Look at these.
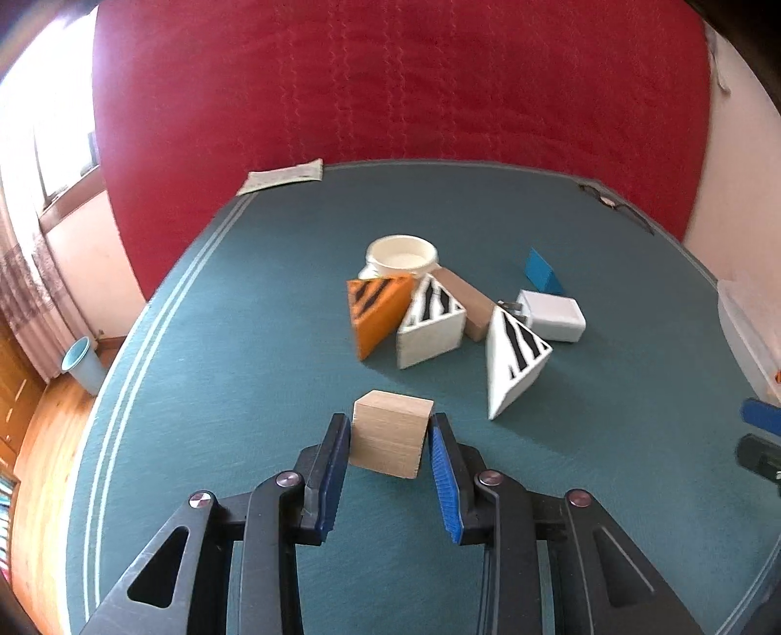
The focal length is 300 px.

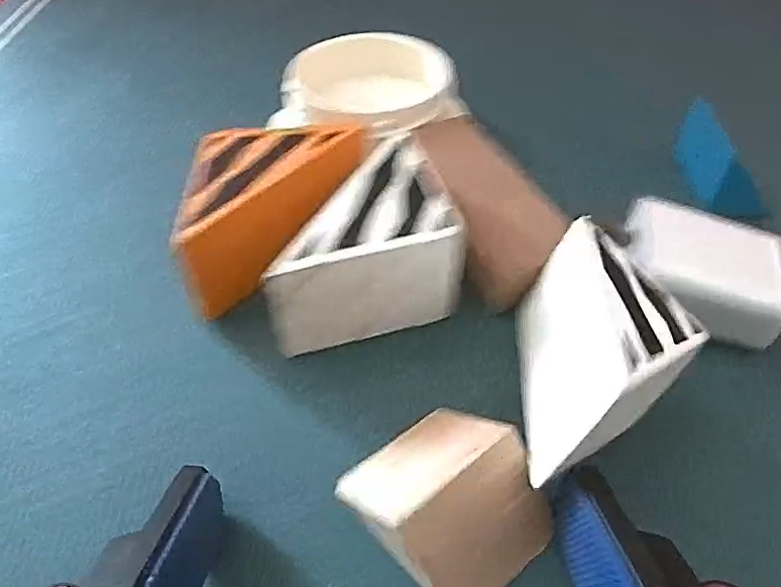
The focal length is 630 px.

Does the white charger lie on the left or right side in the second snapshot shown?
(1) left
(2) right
(2) right
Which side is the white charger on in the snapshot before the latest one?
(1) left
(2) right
(2) right
